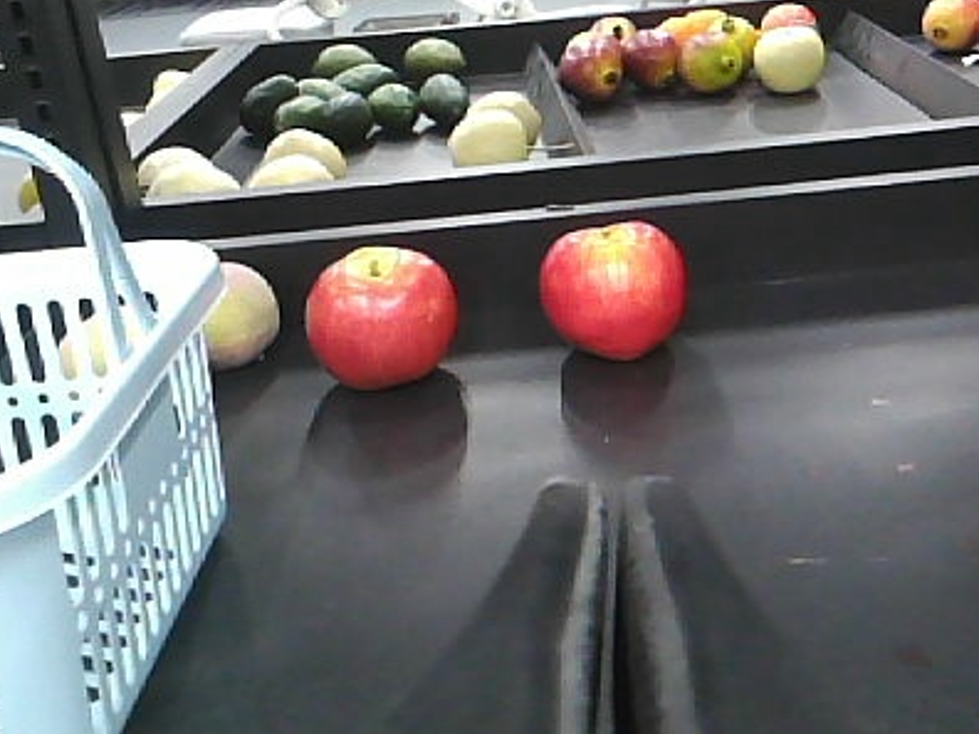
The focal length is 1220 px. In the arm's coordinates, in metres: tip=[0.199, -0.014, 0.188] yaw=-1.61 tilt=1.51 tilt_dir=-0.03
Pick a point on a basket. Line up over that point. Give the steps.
Basket: at (25, 495)
Going straight down, the gripper lands: below the picture
Gap right in the picture ~ -0.201 m
Gap up in the picture ~ 0.250 m
Picture right, in the arm's axes = (cos(yaw), sin(yaw)) = (cos(-1.61), sin(-1.61)) = (-0.039, -0.999)
Picture up, in the arm's axes = (-sin(yaw), cos(yaw)) = (0.999, -0.039)
Move = gap right * picture right + gap up * picture up = -0.201 * (-0.039, -0.999) + 0.250 * (0.999, -0.039) = (0.258, 0.191) m
Goal = tip + move = (0.199, -0.014) + (0.258, 0.191) = (0.457, 0.177) m
Distance to move = sqrt(0.258**2 + 0.191**2) = 0.321 m
Already lined up (within 0.02 m)? 0.321 >= 0.02, so no
